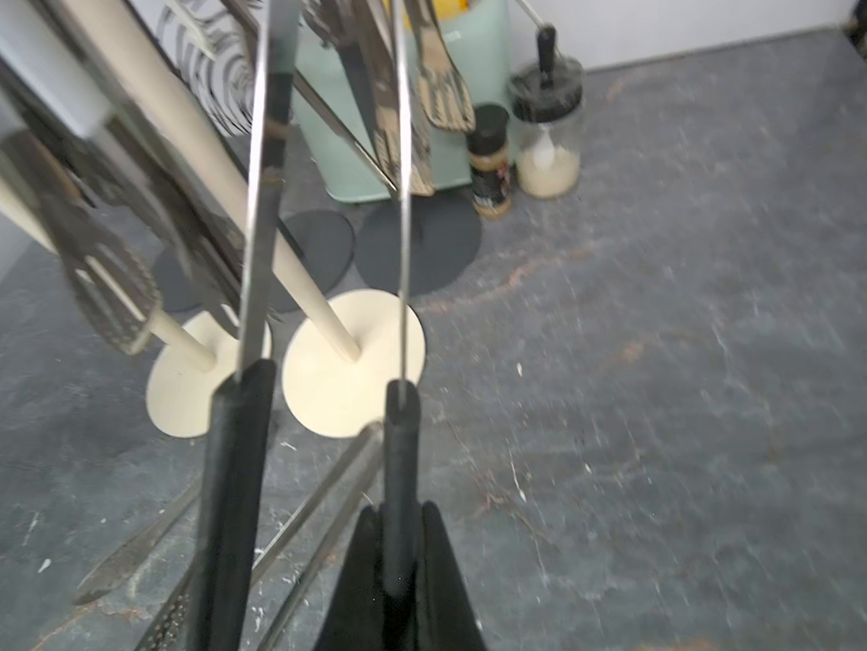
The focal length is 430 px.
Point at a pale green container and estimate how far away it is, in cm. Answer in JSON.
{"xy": [477, 32], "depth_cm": 36.6}
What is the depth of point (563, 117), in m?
0.379
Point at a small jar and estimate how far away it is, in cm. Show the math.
Pixel: (485, 139)
Opposite edges: (486, 104), (491, 217)
Span in the image = √((491 − 486)² + (217 − 104)²) = 113 px
True span ≈ 10.6 cm
Depth = focal length × true span / span in the image = 430 × 10.6 / 113 = 40.3 cm
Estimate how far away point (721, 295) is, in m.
0.343
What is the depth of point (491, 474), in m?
0.316
